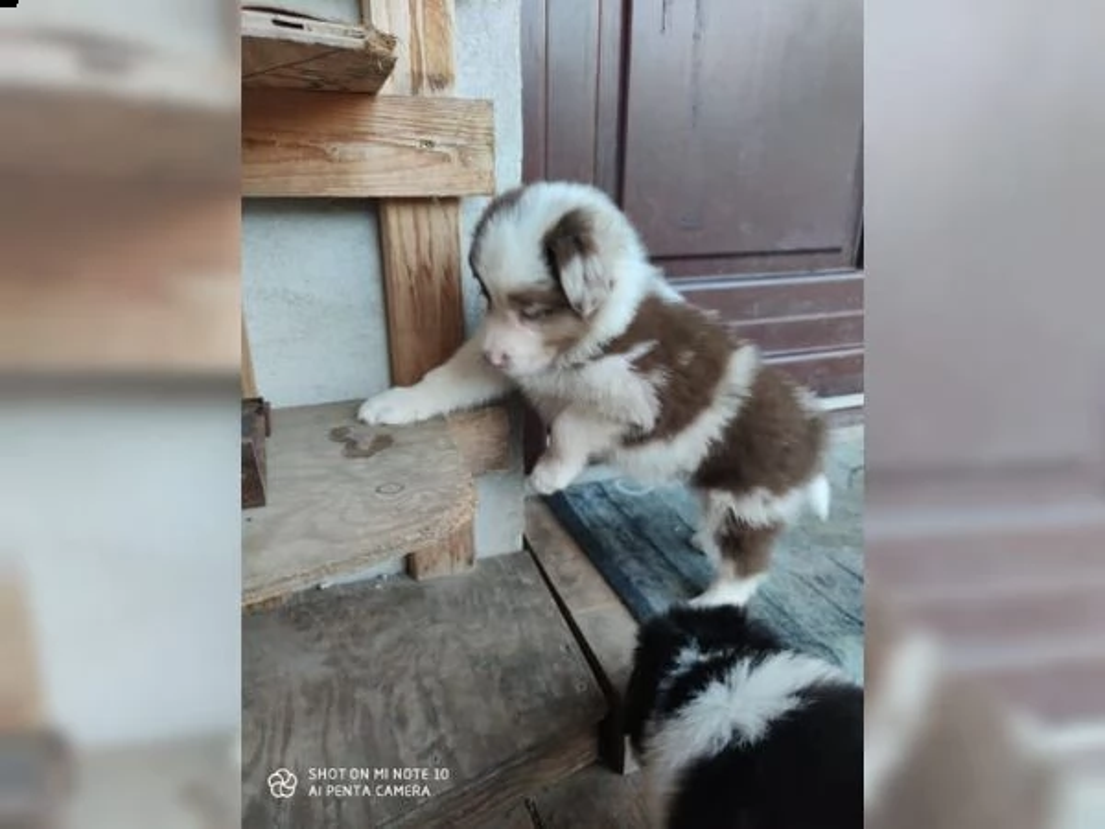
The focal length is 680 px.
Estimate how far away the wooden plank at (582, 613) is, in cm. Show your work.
Opposite edges: (526, 502), (636, 769)
Actual size ≈ 27.6 cm
Size in the image = sqrt((636 - 526)^2 + (769 - 502)^2) = 289 px
Distance from the camera = focal length * actual size / size in the image = 680 * 27.6 / 289 = 64.9 cm
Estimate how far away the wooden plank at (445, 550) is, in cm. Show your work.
Opposite edges: (408, 574), (474, 537)
Actual size ≈ 7.4 cm
Size in the image = sqrt((474 - 408)^2 + (574 - 537)^2) = 76 px
Distance from the camera = focal length * actual size / size in the image = 680 * 7.4 / 76 = 66.2 cm
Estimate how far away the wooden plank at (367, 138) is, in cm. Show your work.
Opposite edges: (240, 142), (493, 146)
Actual size ≈ 18.9 cm
Size in the image = sqrt((493 - 240)^2 + (146 - 142)^2) = 253 px
Distance from the camera = focal length * actual size / size in the image = 680 * 18.9 / 253 = 50.8 cm
